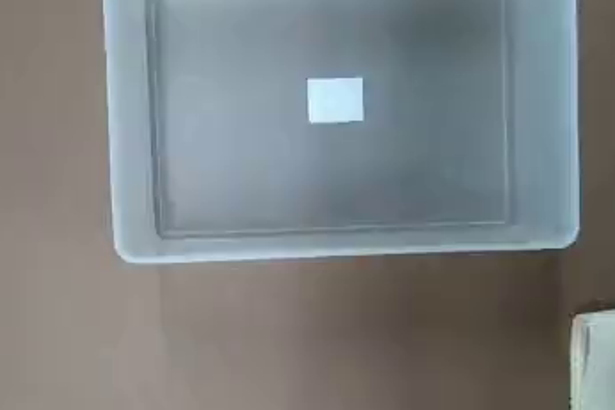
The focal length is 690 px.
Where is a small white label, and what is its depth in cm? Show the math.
Pixel: (335, 100)
Endpoints: (308, 101), (361, 101)
Apparent size = 361 − 308 = 53 px
Real size ≈ 4.4 cm
Depth = focal length × real size ÷ apparent size = 690 × 4.4 ÷ 53 = 57.3 cm
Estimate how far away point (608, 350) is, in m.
0.56
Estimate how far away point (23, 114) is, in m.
0.57
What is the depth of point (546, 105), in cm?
50.6
